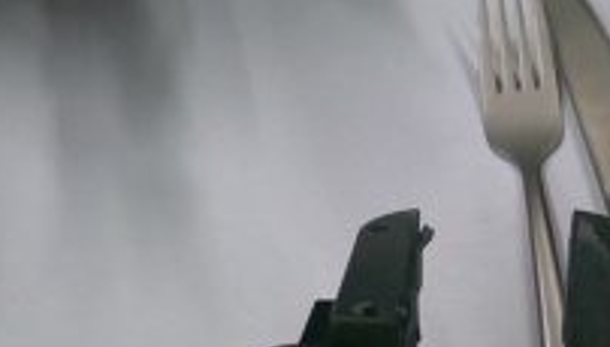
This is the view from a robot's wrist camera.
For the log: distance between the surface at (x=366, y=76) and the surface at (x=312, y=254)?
Roughly 0.069 metres.
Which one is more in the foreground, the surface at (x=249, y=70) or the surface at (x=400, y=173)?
The surface at (x=400, y=173).
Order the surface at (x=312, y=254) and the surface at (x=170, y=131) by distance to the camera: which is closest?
The surface at (x=312, y=254).
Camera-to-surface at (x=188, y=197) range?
Roughly 0.214 metres.
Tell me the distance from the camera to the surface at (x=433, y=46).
Roughly 0.223 metres.
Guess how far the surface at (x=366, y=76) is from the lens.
Roughly 0.223 metres.
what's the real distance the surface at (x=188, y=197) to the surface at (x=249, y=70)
Roughly 0.054 metres.
